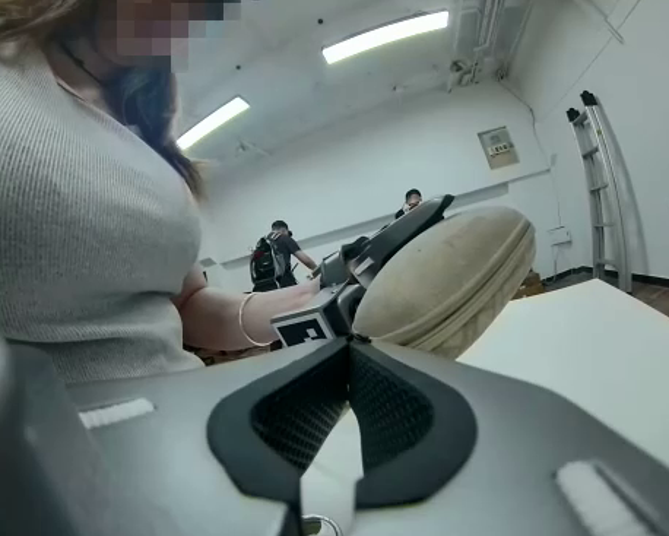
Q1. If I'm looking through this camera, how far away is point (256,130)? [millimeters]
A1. 2690 mm from the camera.

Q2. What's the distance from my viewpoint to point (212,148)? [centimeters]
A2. Looks like 286.1 cm.

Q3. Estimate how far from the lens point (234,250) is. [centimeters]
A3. Looks like 361.4 cm.

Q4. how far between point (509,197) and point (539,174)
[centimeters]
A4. About 53.3 cm apart.

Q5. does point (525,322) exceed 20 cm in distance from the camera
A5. Yes

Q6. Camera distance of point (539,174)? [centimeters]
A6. About 188.9 cm.

